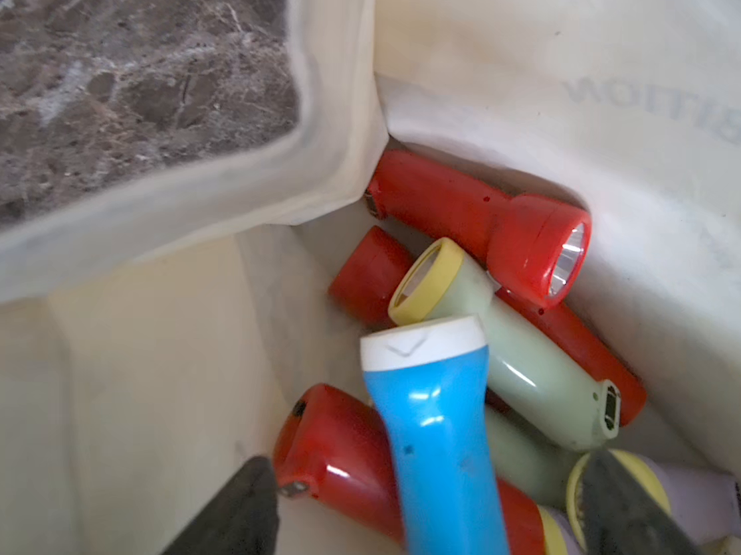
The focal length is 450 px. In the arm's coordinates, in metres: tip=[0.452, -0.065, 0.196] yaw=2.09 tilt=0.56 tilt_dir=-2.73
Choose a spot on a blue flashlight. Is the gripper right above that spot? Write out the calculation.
Blue flashlight: at (424, 362)
Where the gripper would land: (418, 397)
Offset right in the image ≈ 0.002 m
Offset up in the image ≈ 0.010 m
Image right, in the arm's axes = (cos(yaw), sin(yaw)) = (cos(2.09), sin(2.09)) = (-0.496, 0.868)
Image up, in the arm's axes = (-sin(yaw), cos(yaw)) = (-0.868, -0.496)
Move = offset right × image right + offset up × image up = 0.002 × (-0.496, 0.868) + 0.010 × (-0.868, -0.496) = (-0.010, -0.003) m
Target = tip + move = (0.452, -0.065) + (-0.010, -0.003) = (0.442, -0.068) m
Length of the move = √((-0.010)² + (-0.003)²) = 0.010 m
Lined up (within 0.02 m)? 0.010 < 0.02, so yes
